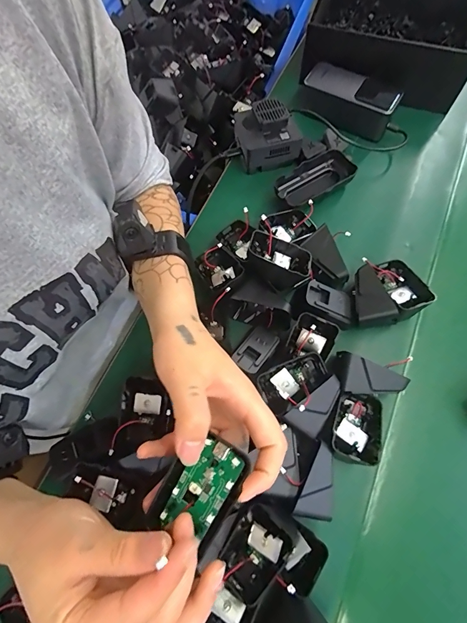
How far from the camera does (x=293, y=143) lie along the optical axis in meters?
0.46

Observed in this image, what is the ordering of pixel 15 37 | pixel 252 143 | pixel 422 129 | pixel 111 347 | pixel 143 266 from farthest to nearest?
1. pixel 422 129
2. pixel 252 143
3. pixel 111 347
4. pixel 143 266
5. pixel 15 37

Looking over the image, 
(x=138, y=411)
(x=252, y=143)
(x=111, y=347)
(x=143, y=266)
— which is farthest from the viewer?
(x=252, y=143)

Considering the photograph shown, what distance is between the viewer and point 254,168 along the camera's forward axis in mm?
482

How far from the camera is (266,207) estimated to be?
19.22 inches

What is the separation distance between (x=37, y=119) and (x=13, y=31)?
39mm

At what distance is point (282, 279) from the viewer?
371 mm

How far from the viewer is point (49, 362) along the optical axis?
0.28 metres

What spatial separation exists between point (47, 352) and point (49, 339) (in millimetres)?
14

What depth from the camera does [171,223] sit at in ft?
1.15

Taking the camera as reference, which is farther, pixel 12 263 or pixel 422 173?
pixel 422 173

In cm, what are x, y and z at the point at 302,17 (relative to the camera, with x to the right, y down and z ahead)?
(14.7, -62.6, 74.2)

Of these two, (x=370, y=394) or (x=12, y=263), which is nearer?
(x=12, y=263)

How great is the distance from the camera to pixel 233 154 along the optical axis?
1.573 feet

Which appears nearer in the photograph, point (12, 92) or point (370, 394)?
point (12, 92)

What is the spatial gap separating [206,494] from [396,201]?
0.45 meters

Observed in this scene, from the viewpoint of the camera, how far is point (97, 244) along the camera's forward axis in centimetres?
25.9

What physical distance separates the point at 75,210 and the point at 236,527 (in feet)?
0.90

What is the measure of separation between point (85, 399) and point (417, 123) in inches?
23.37

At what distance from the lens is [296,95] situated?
56.6 centimetres

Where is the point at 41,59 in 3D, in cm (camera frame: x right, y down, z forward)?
(-10.2, -13.4, 18.6)

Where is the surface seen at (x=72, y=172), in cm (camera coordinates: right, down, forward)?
(-10.1, -8.7, 22.0)

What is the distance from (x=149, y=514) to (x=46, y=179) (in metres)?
0.21
